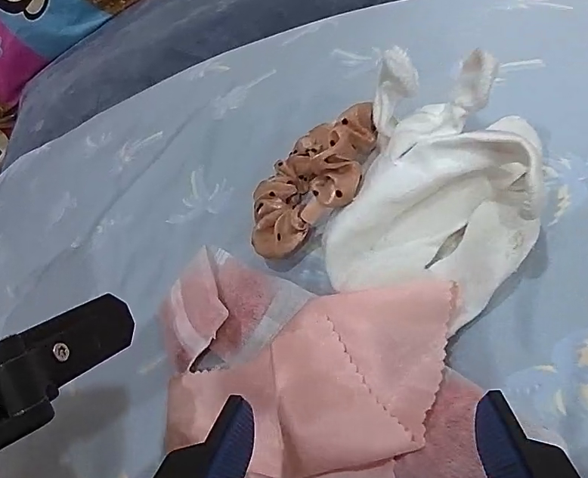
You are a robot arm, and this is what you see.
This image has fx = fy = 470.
**What is the distance between the camera and the white cloth at <437, 206>? Tell me briefly.**
Roughly 14.5 cm from the viewpoint.

**distance from the brown dotted scrunchie at <316, 184> to the white cloth at <437, 206>? Tell me briefly.**
Just about 4.9 cm.

**distance the pink cloth at <353, 389> and the pink-and-white torn wrapper at <209, 305>
Answer in a sentence.**
It's about 7.0 cm.

**I want to know how far the pink-and-white torn wrapper at <209, 305> is from the camera. Answer in a sentence.**
The depth is 17.8 cm.

**From this vantage point, how far off is the pink cloth at <353, 389>? Answer in a sentence.**
It's about 13.4 cm away.

**Is it the case that the brown dotted scrunchie at <316, 184> is closer to the camera than the spot at <100, 130>?**
yes

**Let me check the distance from the spot at <481, 377> to the spot at <28, 90>. Tell me briefly.**
88.6 cm or so.

**How far is the spot at <487, 460> away from the spot at <100, 130>? Tell me briefly.**
Looks like 42.0 cm.

